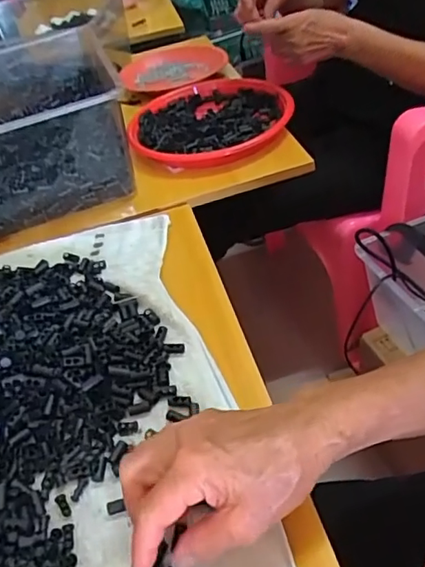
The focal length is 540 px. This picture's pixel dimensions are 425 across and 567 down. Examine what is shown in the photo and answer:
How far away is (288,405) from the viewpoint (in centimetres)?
34.5

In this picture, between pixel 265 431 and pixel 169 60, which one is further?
pixel 169 60

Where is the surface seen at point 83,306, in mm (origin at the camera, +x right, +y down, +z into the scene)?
(-128, 23, 545)

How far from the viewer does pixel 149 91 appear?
91.6 centimetres

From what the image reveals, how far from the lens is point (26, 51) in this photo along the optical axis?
2.859 feet

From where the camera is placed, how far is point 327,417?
1.064 ft

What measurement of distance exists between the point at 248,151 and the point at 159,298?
0.905 feet

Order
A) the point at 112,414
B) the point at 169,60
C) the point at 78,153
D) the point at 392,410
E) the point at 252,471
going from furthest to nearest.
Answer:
the point at 169,60 > the point at 78,153 > the point at 112,414 > the point at 392,410 > the point at 252,471

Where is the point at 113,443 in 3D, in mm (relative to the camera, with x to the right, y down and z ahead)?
(-77, 126, 432)

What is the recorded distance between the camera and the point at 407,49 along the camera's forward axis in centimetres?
77.1

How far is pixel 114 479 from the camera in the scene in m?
0.41

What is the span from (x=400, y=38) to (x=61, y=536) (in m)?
0.75

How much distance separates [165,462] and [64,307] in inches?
9.98

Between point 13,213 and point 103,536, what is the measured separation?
42.1cm

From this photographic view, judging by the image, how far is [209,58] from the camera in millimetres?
998

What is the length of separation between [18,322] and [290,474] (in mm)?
301

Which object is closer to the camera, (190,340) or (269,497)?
(269,497)

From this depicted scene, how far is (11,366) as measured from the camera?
1.517 feet

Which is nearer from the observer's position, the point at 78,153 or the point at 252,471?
the point at 252,471

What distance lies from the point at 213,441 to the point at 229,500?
3.5cm

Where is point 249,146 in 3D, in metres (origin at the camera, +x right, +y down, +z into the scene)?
(0.048, -0.180, 0.707)

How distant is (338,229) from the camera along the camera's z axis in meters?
0.88

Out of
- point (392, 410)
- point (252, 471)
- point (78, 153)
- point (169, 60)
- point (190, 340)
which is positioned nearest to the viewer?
point (252, 471)
